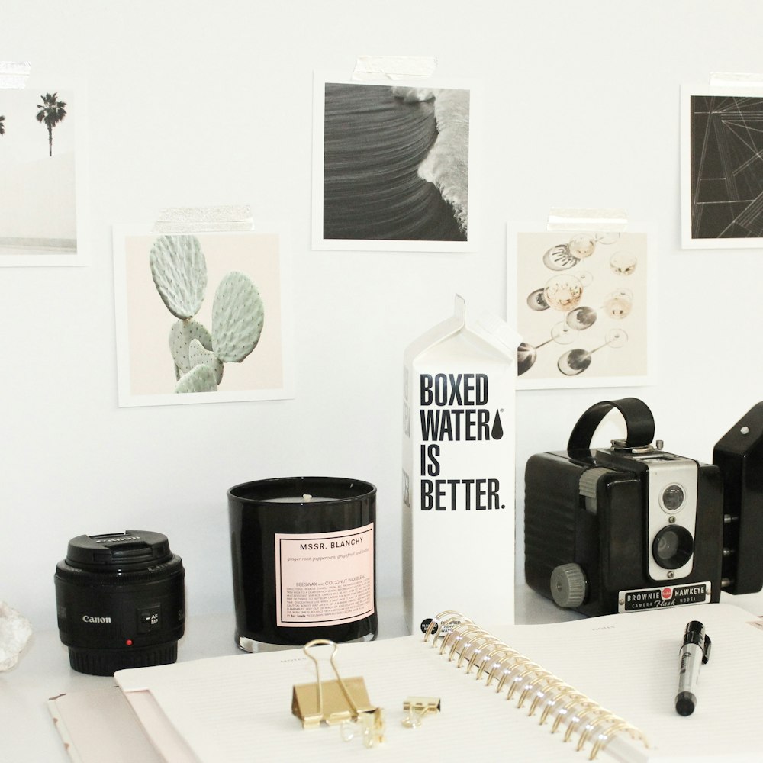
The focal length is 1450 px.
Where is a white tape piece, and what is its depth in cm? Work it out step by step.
Location: (204, 219)
Edge pixels: (154, 223), (251, 217)
Apparent size = √((251 − 154)² + (223 − 217)²) = 97 px
Real size ≈ 6.0 cm
Distance from the camera = focal length × real size / apparent size = 1450 × 6.0 / 97 = 89.7 cm
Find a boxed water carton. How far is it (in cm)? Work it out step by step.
Location: (460, 469)
Edge pixels: (455, 609), (462, 300)
Apparent size = √((462 − 455)² + (609 − 300)²) = 309 px
Real size ≈ 17.3 cm
Distance from the camera = focal length × real size / apparent size = 1450 × 17.3 / 309 = 81.2 cm
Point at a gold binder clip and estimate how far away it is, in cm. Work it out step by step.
Location: (337, 702)
Edge pixels: (304, 652), (382, 741)
Apparent size = √((382 − 304)² + (741 − 652)²) = 118 px
Real size ≈ 5.5 cm
Distance from the camera = focal length × real size / apparent size = 1450 × 5.5 / 118 = 67.6 cm
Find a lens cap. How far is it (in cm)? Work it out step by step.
Location: (117, 550)
Edge pixels: (66, 553), (169, 546)
Apparent size = √((169 − 66)² + (553 − 546)²) = 103 px
Real size ≈ 5.5 cm
Distance from the camera = focal length × real size / apparent size = 1450 × 5.5 / 103 = 77.4 cm
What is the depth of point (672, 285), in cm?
100.0
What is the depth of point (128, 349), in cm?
88.8
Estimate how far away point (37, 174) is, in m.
0.867
